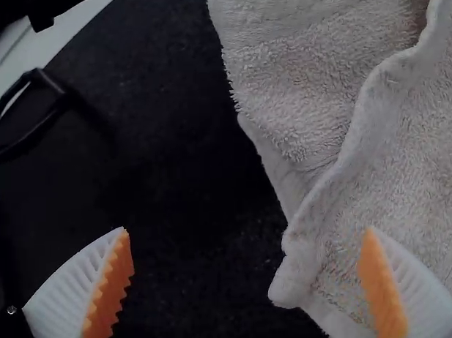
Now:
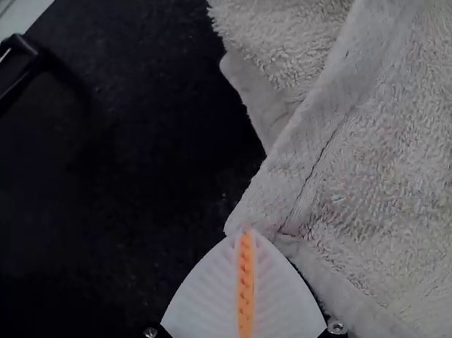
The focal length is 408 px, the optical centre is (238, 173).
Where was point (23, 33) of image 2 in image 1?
[43, 66]
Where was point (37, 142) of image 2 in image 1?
[64, 177]
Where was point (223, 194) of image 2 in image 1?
[242, 233]
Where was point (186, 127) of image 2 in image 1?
[208, 172]
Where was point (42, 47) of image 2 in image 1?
[66, 85]
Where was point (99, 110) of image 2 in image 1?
[125, 151]
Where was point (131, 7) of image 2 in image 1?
[151, 52]
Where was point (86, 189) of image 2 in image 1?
[116, 223]
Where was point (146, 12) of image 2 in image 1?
[166, 58]
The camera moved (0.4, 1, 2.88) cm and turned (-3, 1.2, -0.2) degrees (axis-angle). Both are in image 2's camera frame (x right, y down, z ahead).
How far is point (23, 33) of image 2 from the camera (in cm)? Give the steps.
Match in image 1: (43, 66)
Lens distortion: too large to triangulate
Depth ≈ 35.8 cm
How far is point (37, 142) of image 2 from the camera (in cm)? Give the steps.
Match in image 1: (64, 177)
Lens distortion: too large to triangulate
Depth ≈ 26.4 cm
